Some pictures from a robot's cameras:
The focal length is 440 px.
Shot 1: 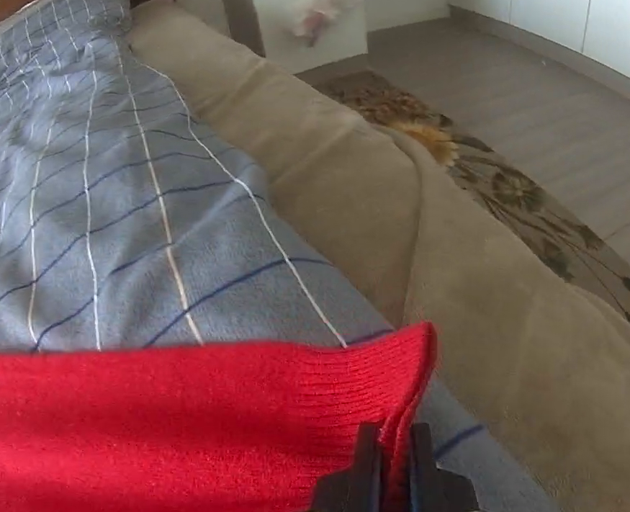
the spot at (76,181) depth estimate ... 29.2 centimetres.
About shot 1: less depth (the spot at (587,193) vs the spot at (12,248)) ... The spot at (12,248).
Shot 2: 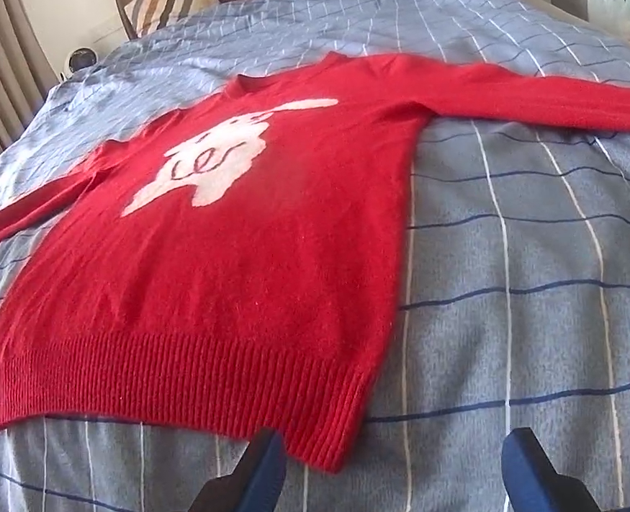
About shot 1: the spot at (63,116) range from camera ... 44.0 centimetres.
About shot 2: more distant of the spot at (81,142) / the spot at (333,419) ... The spot at (81,142).
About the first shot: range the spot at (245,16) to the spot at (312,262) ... 157.3 centimetres.
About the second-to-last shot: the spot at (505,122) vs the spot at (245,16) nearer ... The spot at (505,122).
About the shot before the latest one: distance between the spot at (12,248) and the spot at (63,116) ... 24.1 centimetres.
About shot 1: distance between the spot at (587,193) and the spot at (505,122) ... 39.6 centimetres.
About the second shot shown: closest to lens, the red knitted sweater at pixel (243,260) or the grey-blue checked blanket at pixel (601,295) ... The grey-blue checked blanket.
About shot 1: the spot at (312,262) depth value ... 19.9 centimetres.
